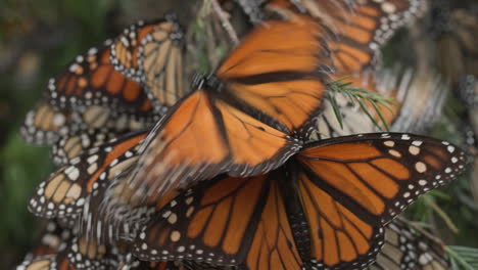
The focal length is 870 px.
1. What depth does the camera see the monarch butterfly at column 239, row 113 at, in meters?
0.266
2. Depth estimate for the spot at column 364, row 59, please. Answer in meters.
0.327
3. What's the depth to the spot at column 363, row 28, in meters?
0.334
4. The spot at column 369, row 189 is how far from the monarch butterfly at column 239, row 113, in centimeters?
4.8
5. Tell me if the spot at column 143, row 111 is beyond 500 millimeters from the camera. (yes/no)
No
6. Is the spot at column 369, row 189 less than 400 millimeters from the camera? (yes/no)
Yes
